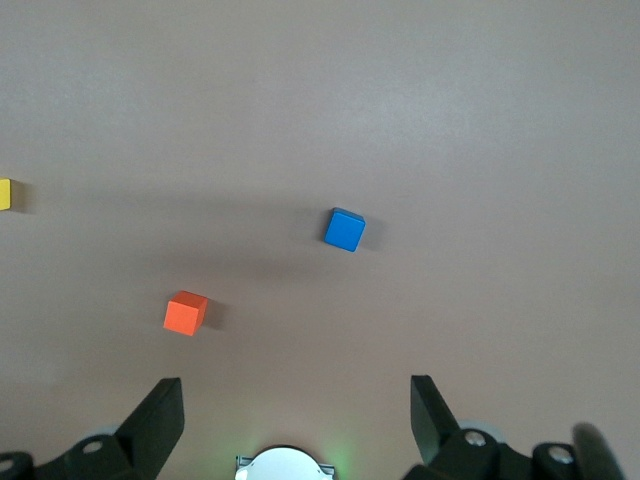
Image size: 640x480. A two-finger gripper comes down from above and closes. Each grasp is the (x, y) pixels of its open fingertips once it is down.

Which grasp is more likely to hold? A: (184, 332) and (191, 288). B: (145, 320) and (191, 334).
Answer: A

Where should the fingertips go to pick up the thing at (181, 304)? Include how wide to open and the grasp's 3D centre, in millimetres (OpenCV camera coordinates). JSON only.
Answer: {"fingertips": [[166, 297], [207, 328]], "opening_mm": 85, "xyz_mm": [-227, 120, 647]}

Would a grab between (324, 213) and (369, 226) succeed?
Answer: Yes

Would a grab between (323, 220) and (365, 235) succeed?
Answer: Yes

